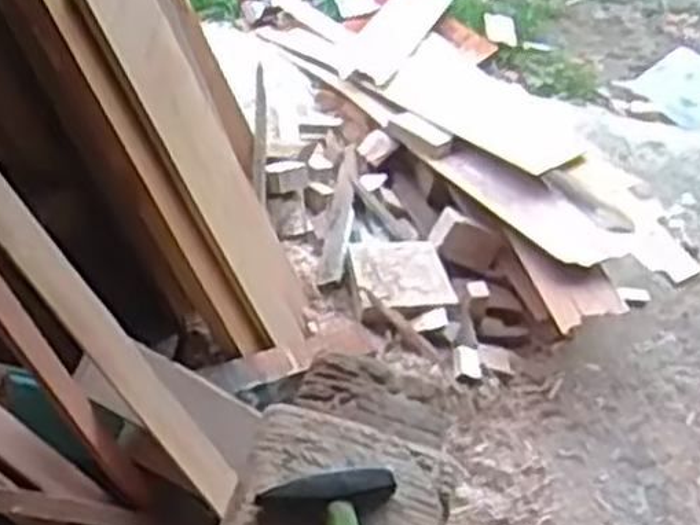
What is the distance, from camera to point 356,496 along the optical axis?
2.243ft

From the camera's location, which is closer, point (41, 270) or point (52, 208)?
point (41, 270)

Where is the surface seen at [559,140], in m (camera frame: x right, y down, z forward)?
(0.331, -0.199, 1.751)

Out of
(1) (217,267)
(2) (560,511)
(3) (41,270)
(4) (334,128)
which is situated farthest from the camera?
(4) (334,128)

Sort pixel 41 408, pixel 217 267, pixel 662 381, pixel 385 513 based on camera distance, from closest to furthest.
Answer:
pixel 385 513, pixel 41 408, pixel 217 267, pixel 662 381

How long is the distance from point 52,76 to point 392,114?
784 mm

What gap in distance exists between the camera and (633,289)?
66.82 inches

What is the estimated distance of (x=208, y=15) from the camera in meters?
2.13

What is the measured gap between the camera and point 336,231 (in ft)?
5.41

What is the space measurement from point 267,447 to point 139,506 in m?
0.48

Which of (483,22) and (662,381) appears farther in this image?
(483,22)

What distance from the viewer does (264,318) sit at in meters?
1.38

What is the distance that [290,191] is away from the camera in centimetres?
164.1

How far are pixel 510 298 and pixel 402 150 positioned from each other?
0.32m

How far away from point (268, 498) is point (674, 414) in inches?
40.58

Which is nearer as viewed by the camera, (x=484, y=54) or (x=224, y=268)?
(x=224, y=268)

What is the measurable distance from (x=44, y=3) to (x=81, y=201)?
0.37 metres

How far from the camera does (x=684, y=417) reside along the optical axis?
1.58 m

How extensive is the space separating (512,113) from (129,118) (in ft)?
3.02

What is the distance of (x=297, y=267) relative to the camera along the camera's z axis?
5.199 feet

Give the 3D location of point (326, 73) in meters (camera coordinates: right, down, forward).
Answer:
(-0.044, -0.342, 1.874)

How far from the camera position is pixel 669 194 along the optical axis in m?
1.82

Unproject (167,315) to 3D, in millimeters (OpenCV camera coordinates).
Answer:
(-255, 75, 1421)
